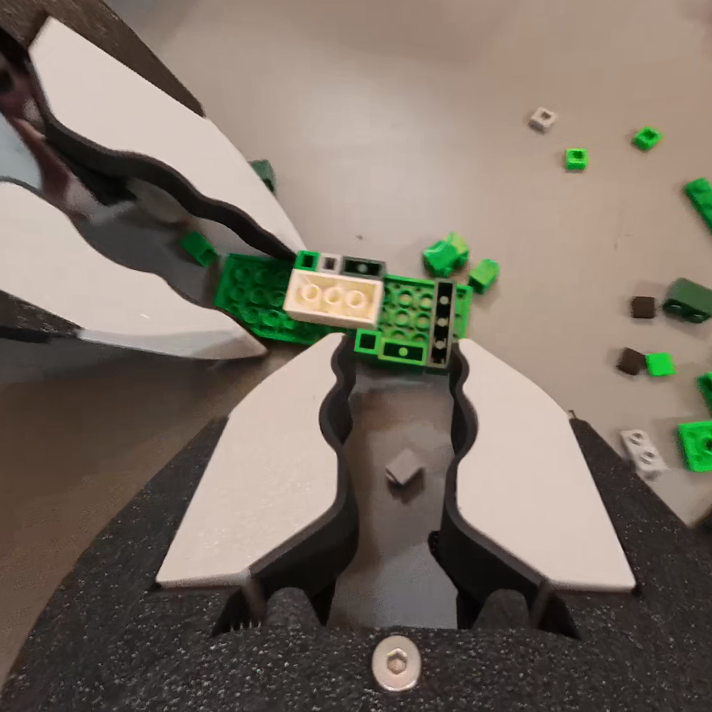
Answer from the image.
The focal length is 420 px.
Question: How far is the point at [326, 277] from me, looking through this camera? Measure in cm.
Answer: 14.9 cm

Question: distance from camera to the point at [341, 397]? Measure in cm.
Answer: 10.4 cm

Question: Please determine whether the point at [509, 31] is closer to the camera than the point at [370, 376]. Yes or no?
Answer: no

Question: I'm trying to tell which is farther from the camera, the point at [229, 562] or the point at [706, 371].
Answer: the point at [706, 371]

